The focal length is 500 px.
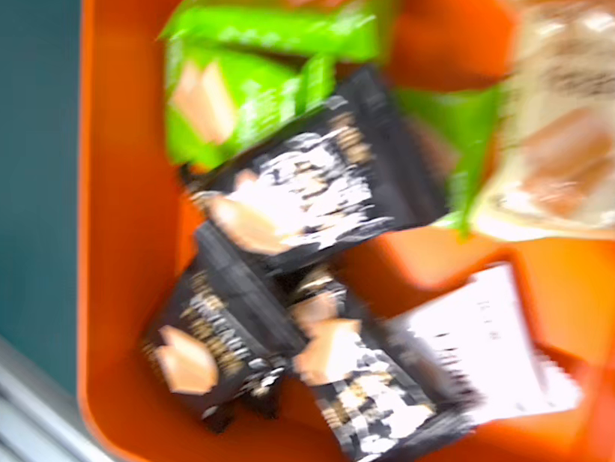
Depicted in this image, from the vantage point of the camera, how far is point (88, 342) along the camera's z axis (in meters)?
0.197

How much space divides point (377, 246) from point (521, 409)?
0.257 feet

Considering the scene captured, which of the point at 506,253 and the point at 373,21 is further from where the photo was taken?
the point at 506,253

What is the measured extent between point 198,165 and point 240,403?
0.098m

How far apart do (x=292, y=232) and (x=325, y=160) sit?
0.026 meters

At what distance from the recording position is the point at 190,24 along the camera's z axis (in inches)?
7.07

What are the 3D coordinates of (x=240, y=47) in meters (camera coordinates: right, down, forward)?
(-0.022, -0.058, 0.177)

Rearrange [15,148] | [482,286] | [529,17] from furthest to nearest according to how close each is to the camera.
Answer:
[15,148], [482,286], [529,17]

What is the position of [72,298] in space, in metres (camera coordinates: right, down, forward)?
(-0.123, 0.034, 0.269)

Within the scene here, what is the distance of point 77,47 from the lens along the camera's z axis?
9.75 inches

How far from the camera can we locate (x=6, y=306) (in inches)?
11.35

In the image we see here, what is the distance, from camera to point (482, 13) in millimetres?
177

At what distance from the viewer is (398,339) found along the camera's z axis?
192 mm

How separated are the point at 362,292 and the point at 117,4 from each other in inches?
5.19

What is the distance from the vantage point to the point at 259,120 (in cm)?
18.1

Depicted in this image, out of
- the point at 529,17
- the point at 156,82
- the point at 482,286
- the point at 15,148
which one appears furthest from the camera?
the point at 15,148

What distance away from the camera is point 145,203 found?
0.208 m

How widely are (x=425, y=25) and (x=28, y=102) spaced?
198 millimetres

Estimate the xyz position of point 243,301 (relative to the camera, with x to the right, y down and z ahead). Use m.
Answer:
(-0.023, 0.025, 0.189)

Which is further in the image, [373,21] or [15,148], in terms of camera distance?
[15,148]

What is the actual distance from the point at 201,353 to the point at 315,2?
0.126m

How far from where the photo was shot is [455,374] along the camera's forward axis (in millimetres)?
185

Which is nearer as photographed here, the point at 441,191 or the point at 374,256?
the point at 441,191
